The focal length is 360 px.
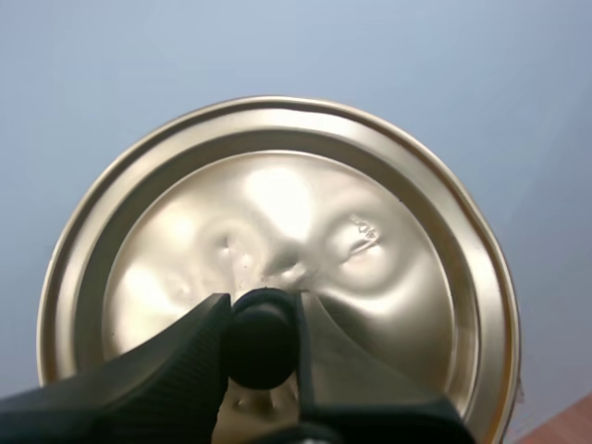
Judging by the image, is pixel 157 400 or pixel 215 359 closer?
pixel 157 400

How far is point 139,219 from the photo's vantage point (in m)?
0.159

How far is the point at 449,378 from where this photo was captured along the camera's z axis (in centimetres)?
14.2

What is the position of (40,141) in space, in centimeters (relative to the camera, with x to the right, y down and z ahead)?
(-24.3, -7.4, 33.0)

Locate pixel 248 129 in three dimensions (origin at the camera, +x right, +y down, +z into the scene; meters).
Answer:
(-0.023, -0.039, 0.153)

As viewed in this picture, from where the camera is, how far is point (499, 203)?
416mm

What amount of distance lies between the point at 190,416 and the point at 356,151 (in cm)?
11.2

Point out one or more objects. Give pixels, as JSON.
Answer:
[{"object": "lid", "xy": [277, 213]}]

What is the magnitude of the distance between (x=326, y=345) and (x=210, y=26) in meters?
0.347

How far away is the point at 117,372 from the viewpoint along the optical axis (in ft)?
0.230

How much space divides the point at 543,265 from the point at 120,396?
1.752 feet

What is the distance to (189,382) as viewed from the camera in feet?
0.275

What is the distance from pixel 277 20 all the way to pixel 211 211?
0.269 m

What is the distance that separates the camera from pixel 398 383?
2.56 inches

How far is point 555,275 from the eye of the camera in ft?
1.569

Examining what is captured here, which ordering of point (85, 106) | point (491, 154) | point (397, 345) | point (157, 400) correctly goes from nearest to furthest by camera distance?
point (157, 400), point (397, 345), point (85, 106), point (491, 154)

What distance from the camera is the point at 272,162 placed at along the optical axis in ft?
0.515

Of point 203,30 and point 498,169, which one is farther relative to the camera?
point 498,169
